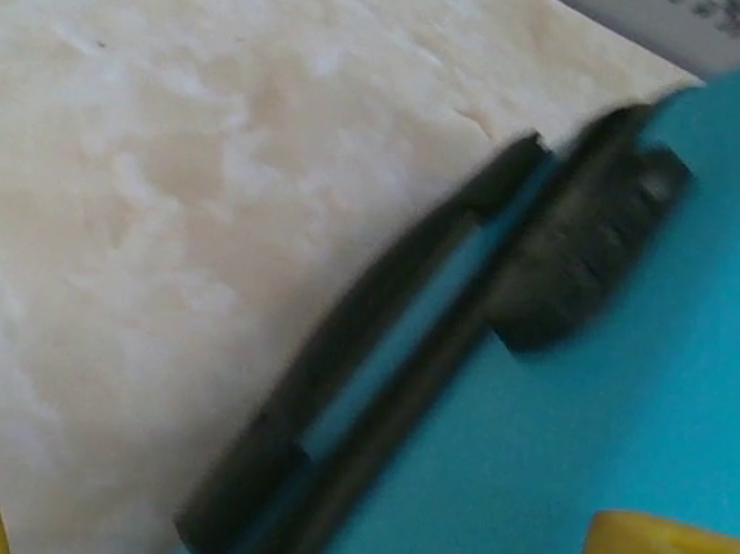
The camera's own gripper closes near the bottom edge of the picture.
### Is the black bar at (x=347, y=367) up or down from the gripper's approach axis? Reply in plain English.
Shift down.

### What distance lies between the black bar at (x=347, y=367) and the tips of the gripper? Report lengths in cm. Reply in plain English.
13.1 centimeters.

